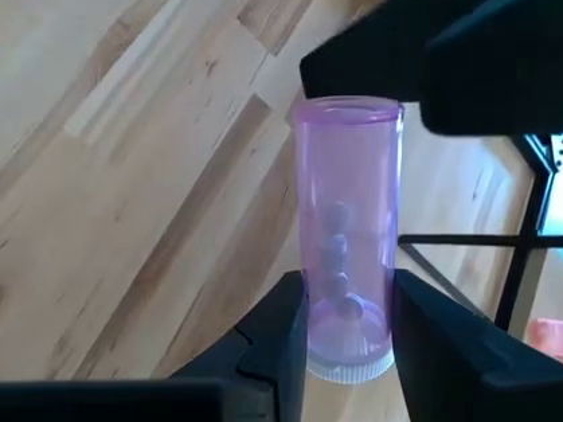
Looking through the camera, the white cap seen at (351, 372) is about 3.9 inches away.
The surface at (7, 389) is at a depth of 1.4 inches.
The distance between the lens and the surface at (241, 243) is 13.2 inches.
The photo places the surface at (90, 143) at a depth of 11.1 inches.
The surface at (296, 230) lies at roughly 14.4 inches from the camera.
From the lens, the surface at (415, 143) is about 18.0 inches away.
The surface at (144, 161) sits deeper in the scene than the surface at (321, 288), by 7.9 inches.
